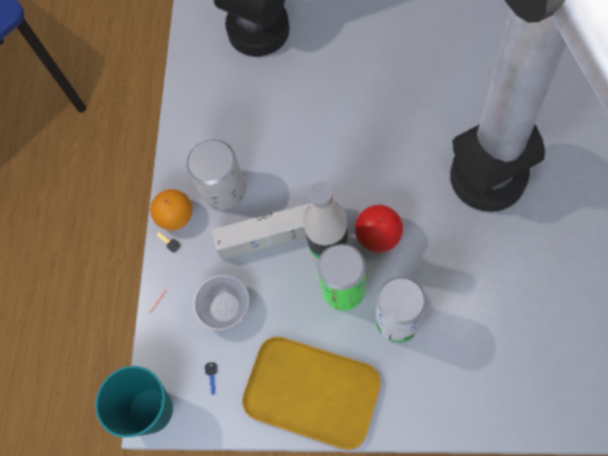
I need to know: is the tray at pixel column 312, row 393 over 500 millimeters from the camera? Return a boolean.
True
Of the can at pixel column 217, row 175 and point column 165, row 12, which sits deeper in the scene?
Point column 165, row 12
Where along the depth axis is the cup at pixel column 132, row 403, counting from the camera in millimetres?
1080 millimeters
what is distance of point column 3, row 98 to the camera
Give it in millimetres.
2201 millimeters
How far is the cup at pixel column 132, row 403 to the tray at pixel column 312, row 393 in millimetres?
259 millimeters
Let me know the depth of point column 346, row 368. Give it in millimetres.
1073 millimeters
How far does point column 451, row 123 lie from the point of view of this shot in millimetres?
1201 millimeters
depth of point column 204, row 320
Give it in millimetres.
1097 millimeters
